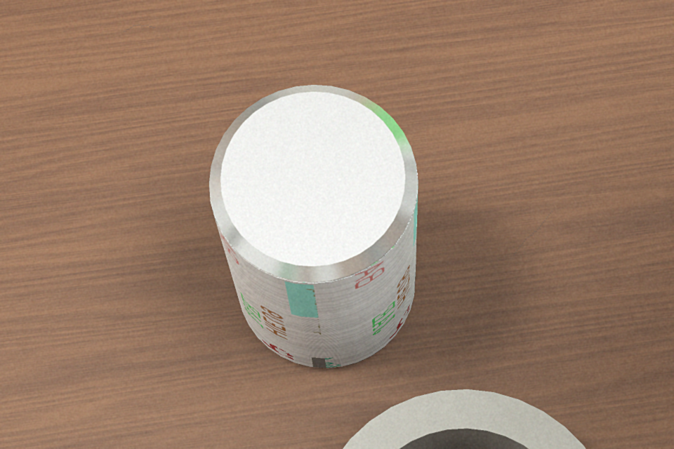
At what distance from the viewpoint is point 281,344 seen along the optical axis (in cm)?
68.8

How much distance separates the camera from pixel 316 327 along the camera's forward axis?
0.652m

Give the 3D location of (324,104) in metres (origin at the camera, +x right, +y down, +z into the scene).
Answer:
(-0.004, -0.038, 0.612)

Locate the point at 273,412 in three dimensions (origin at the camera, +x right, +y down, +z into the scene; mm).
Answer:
(-23, 69, 707)

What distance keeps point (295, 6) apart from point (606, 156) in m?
0.135

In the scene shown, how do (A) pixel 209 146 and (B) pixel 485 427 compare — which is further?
(A) pixel 209 146

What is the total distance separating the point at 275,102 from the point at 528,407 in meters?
0.139

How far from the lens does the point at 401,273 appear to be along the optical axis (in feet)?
2.109

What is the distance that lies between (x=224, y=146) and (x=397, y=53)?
15.6cm

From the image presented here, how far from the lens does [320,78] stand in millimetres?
747

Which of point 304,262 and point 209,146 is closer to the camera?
point 304,262

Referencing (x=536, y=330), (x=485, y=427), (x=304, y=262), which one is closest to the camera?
(x=304, y=262)

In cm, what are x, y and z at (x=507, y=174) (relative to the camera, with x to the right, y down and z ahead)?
(6.5, -1.9, 73.2)

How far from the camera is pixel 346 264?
59.7cm

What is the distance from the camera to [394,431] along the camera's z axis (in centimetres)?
65.4

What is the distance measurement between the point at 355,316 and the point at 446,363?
0.246ft

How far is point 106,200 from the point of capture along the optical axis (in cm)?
73.4

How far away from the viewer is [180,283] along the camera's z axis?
0.723 meters

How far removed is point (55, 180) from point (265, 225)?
0.532ft

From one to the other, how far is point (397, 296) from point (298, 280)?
7.3 cm

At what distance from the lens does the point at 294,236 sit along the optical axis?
1.965ft

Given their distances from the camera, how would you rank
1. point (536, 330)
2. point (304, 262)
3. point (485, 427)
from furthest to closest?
point (536, 330) → point (485, 427) → point (304, 262)
